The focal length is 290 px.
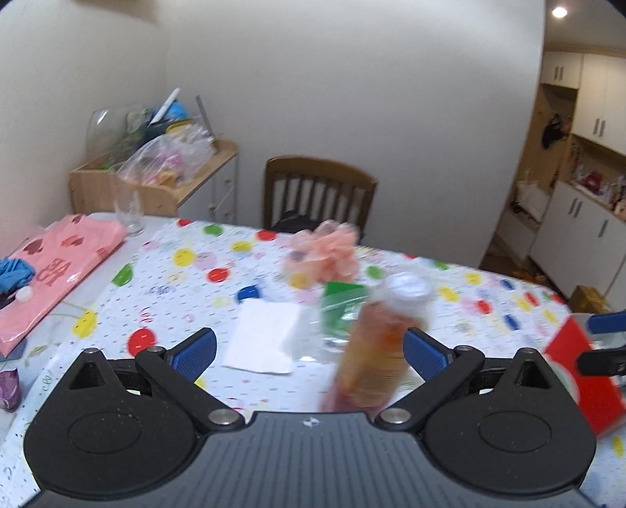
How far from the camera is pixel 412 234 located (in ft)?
4.31

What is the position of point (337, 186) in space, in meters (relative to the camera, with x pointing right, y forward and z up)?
(0.113, 1.168, 0.302)

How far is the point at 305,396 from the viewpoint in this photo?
0.31m

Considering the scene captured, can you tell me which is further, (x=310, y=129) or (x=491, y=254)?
(x=491, y=254)

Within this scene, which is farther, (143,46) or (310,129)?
(310,129)

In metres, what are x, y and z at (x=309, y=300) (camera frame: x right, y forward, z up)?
(0.000, 0.452, -0.062)

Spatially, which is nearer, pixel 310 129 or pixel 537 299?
pixel 537 299

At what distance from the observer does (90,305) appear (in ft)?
1.16

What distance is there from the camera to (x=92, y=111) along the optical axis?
57.3 cm

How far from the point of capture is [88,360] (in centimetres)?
7.4

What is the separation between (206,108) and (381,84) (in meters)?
0.70

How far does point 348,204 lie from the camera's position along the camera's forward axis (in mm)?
1170

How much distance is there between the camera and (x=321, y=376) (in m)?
0.34

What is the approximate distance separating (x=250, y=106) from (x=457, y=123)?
2.807 feet

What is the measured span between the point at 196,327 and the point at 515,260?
298.7 centimetres

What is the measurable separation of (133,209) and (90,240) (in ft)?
0.38

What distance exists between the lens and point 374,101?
1.00 meters

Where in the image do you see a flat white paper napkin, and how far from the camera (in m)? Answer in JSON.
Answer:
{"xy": [262, 336], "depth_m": 0.374}
